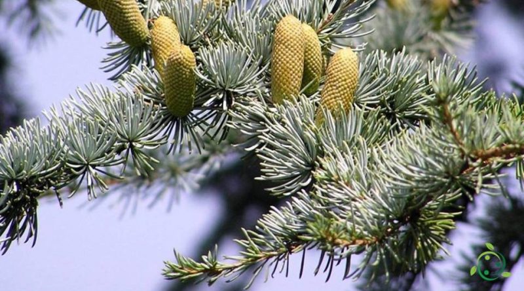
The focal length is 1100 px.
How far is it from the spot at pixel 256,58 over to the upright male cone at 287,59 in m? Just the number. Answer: 0.027
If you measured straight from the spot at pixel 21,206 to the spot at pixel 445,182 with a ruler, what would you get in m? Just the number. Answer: 0.209
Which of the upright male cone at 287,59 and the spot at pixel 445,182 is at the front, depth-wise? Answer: spot at pixel 445,182
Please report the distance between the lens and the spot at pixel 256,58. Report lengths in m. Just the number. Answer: 0.581
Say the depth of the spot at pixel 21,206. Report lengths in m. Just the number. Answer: 0.542
